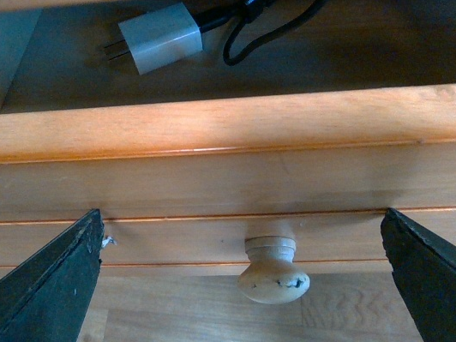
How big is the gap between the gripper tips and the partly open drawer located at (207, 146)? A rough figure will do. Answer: 4 centimeters
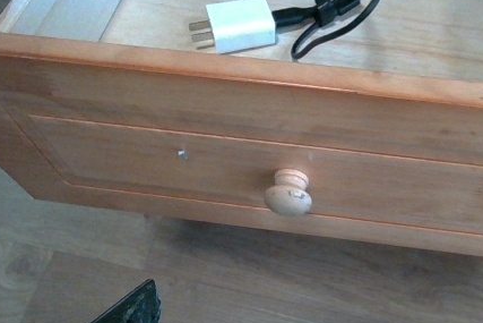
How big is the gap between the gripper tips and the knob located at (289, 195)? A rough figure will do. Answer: 13 centimeters
